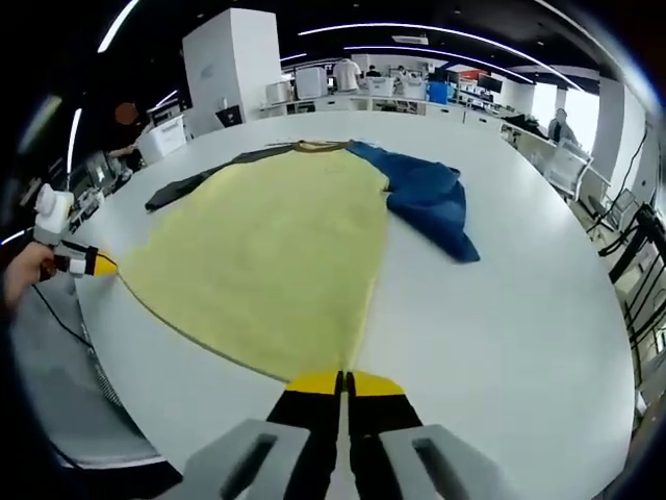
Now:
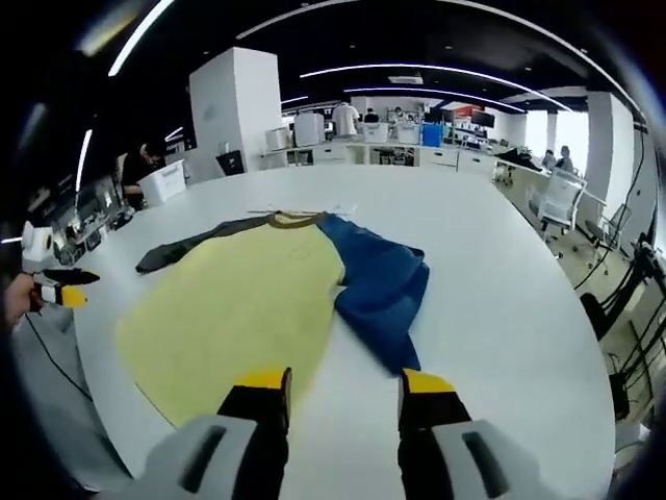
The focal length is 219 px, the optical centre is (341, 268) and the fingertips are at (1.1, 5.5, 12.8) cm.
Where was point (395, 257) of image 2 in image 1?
[436, 171]
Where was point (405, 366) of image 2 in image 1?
[468, 256]
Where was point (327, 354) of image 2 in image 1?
[388, 246]
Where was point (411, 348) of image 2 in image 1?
[469, 243]
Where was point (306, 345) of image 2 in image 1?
[366, 237]
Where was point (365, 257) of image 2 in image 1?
[405, 171]
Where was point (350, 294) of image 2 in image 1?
[400, 196]
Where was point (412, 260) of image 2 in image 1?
[451, 175]
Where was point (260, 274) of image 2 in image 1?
[297, 185]
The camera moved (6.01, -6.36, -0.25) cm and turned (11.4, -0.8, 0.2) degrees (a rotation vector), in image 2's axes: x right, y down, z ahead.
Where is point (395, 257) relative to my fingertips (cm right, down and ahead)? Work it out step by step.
In image 1: (436, 171)
Lens distortion: too large to triangulate
Depth: about 27.1 cm
Right of the camera = (x - centre x) * depth / focal length = (395 - 341) * 27.1 / 219 = 6.7 cm
Down from the camera = (y - centre y) * depth / focal length = (257 - 268) * 27.1 / 219 = -1.4 cm
From the fingertips = (right, down, depth) - fingertips = (6.7, -1.4, 27.1) - (1.1, 5.5, 12.8) = (5.6, -6.9, 14.3) cm
Is that point where the fingertips would close? no
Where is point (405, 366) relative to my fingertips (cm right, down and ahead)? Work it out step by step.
In image 1: (468, 256)
Lens distortion: too large to triangulate
Depth: about 17.5 cm
Right of the camera: about 5.6 cm
Down from the camera: about 8.7 cm
From the fingertips = (right, down, depth) - fingertips = (5.6, 8.7, 17.5) - (1.1, 5.5, 12.8) = (4.5, 3.2, 4.7) cm
Is that point where the fingertips would close? no
